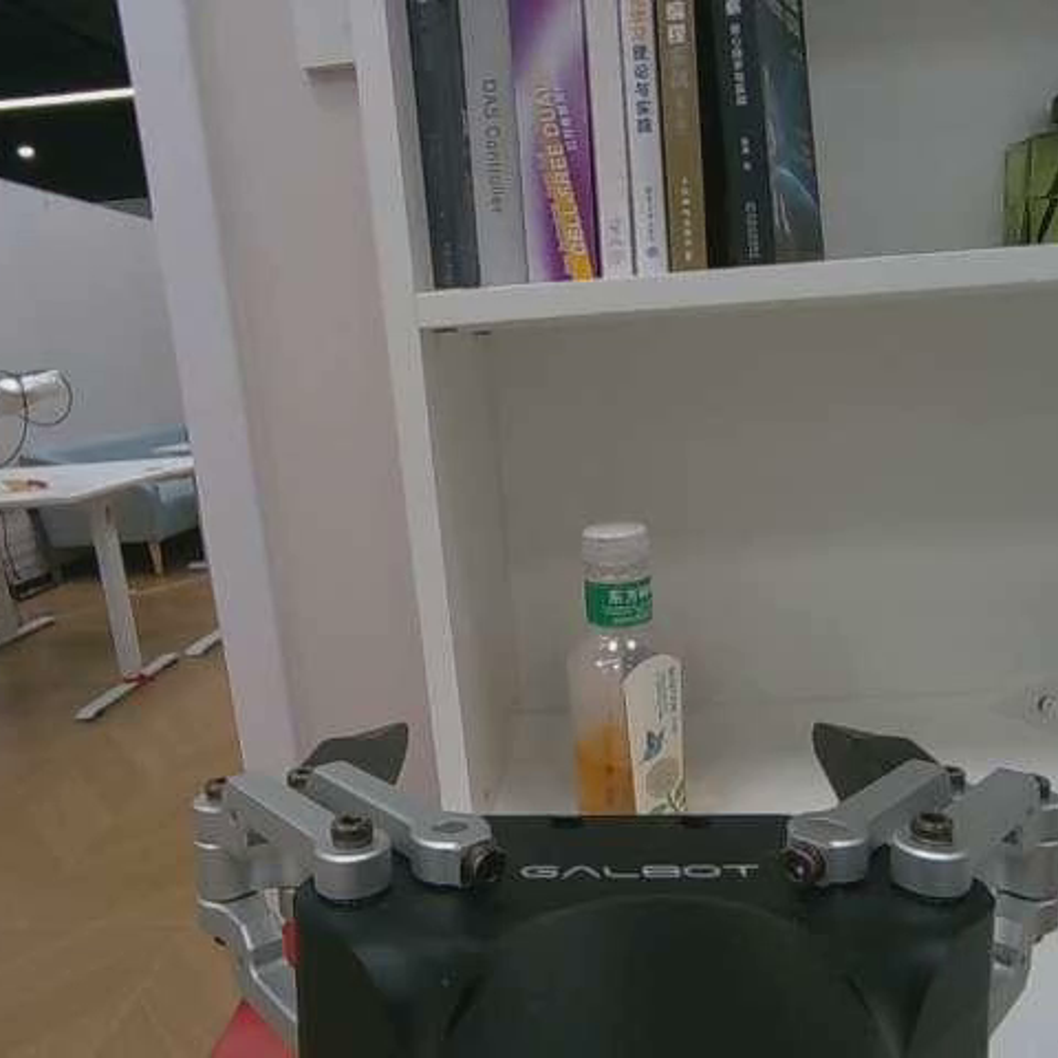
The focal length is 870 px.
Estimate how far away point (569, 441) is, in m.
0.710
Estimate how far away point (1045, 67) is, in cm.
62.6
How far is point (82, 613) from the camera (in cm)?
405.8
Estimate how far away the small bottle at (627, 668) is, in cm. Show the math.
Actual size ≈ 6.7 cm
Endpoints: (568, 671), (679, 666)
Size in the image = √((679 - 568)² + (671 - 666)²) = 111 px
Distance = focal length · actual size / size in the image = 870 · 6.7 / 111 = 52.5 cm
